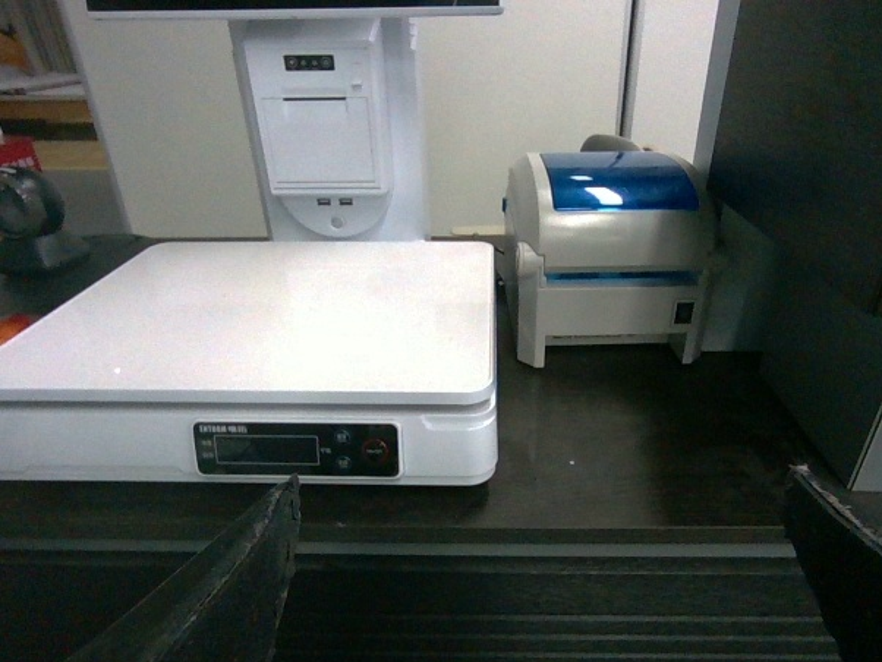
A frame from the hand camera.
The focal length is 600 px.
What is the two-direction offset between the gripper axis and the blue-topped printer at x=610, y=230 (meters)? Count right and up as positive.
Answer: +0.088, -0.081
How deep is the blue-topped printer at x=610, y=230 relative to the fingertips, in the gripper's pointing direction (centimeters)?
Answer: 40.5
